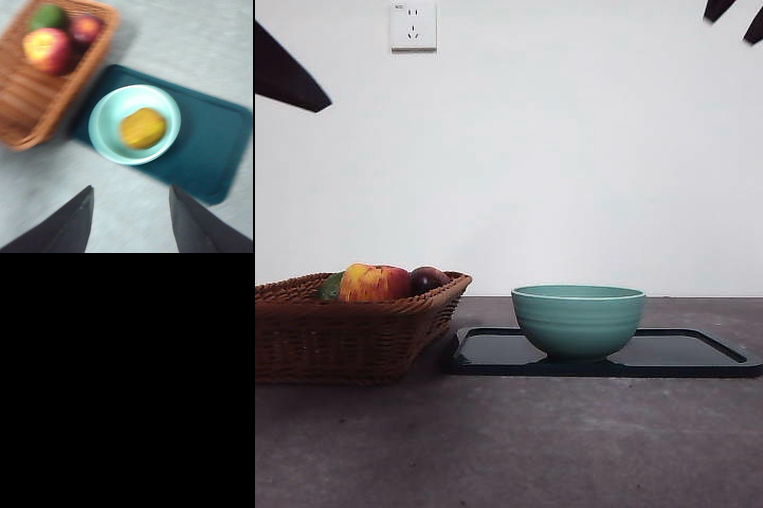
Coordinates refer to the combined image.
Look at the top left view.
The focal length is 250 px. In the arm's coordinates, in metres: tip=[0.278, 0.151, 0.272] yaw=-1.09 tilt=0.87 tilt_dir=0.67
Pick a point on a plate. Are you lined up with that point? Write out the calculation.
Plate: pixel (215, 145)
Spot straight below the gripper: (170, 238)
Gap right in the picture ≈ 0.076 m
Gap up in the picture ≈ 0.126 m
Picture right, in the arm's axes = (cos(yaw), sin(yaw)) = (cos(-1.09), sin(-1.09)) = (0.462, -0.887)
Picture up, in the arm's axes = (-sin(yaw), cos(yaw)) = (0.887, 0.462)
Move = gap right * picture right + gap up * picture up = 0.076 * (0.462, -0.887) + 0.126 * (0.887, 0.462) = (0.147, -0.009) m
Target = tip + move = (0.278, 0.151) + (0.147, -0.009) = (0.425, 0.142) m
Length of the move = sqrt(0.147^2 + (-0.009)^2) = 0.147 m
Lined up (within 0.02 m)? 0.147 >= 0.02, so no
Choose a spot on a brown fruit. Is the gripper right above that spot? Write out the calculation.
Brown fruit: pixel (142, 128)
Spot straight below the gripper: (170, 238)
Gap right in the picture ≈ -0.024 m
Gap up in the picture ≈ 0.138 m
Picture right, in the arm's axes = (cos(yaw), sin(yaw)) = (cos(-1.09), sin(-1.09)) = (0.462, -0.887)
Picture up, in the arm's axes = (-sin(yaw), cos(yaw)) = (0.887, 0.462)
Move = gap right * picture right + gap up * picture up = -0.024 * (0.462, -0.887) + 0.138 * (0.887, 0.462) = (0.111, 0.085) m
Target = tip + move = (0.278, 0.151) + (0.111, 0.085) = (0.389, 0.236) m
Length of the move = sqrt(0.111^2 + 0.085^2) = 0.140 m
Lined up (within 0.02 m)? 0.140 >= 0.02, so no
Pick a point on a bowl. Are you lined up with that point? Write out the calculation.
Bowl: pixel (109, 120)
Spot straight below the gripper: (170, 238)
Gap right in the picture ≈ -0.077 m
Gap up in the picture ≈ 0.164 m
Picture right, in the arm's axes = (cos(yaw), sin(yaw)) = (cos(-1.09), sin(-1.09)) = (0.462, -0.887)
Picture up, in the arm's axes = (-sin(yaw), cos(yaw)) = (0.887, 0.462)
Move = gap right * picture right + gap up * picture up = -0.077 * (0.462, -0.887) + 0.164 * (0.887, 0.462) = (0.110, 0.144) m
Target = tip + move = (0.278, 0.151) + (0.110, 0.144) = (0.388, 0.295) m
Length of the move = sqrt(0.110^2 + 0.144^2) = 0.181 m
Lined up (within 0.02 m)? 0.181 >= 0.02, so no
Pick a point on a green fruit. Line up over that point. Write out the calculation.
Green fruit: pixel (48, 17)
Spot straight below the gripper: (170, 238)
Gap right in the picture ≈ -0.180 m
Gap up in the picture ≈ 0.351 m
Picture right, in the arm's axes = (cos(yaw), sin(yaw)) = (cos(-1.09), sin(-1.09)) = (0.462, -0.887)
Picture up, in the arm's axes = (-sin(yaw), cos(yaw)) = (0.887, 0.462)
Move = gap right * picture right + gap up * picture up = -0.180 * (0.462, -0.887) + 0.351 * (0.887, 0.462) = (0.228, 0.322) m
Target = tip + move = (0.278, 0.151) + (0.228, 0.322) = (0.506, 0.473) m
Length of the move = sqrt(0.228^2 + 0.322^2) = 0.395 m
Lined up before the move (within 0.02 m)? 0.395 >= 0.02, so no
